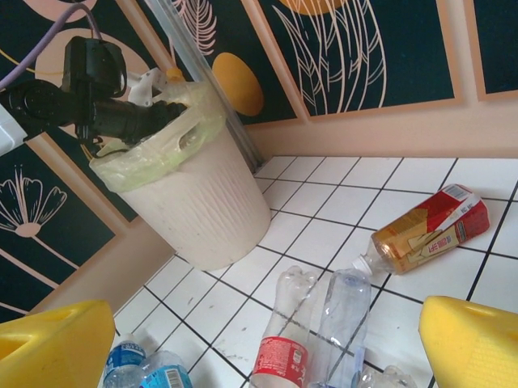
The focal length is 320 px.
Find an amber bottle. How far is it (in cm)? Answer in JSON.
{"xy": [429, 230], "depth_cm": 40.9}
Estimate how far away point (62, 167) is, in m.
0.692
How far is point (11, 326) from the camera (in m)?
0.073
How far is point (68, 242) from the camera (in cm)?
71.1
